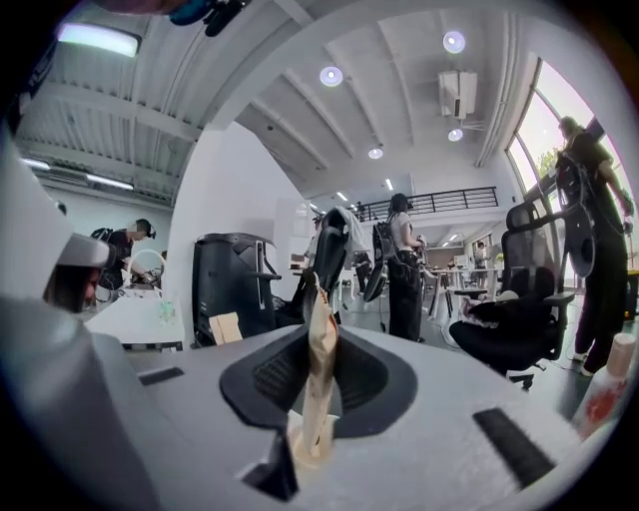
In camera coordinates, the point at (294,128) has a depth of 4.57 metres.
From the camera's viewpoint, the farther of the point at (222,173) and the point at (389,159) is the point at (389,159).
The point at (211,177) has a depth from the camera of 1.29 metres.
The depth at the point at (325,163) is 6.29 metres.
In camera coordinates, the point at (246,229) has a depth of 2.41 metres.
Straight-line distance, the point at (389,159) to the point at (248,198): 5.53 metres.
From where the picture was taken, the point at (248,198) is about 2.48 metres away.
Measured in 3D, the distance from the point at (294,128) to the point at (246,229) is 4.67 metres.
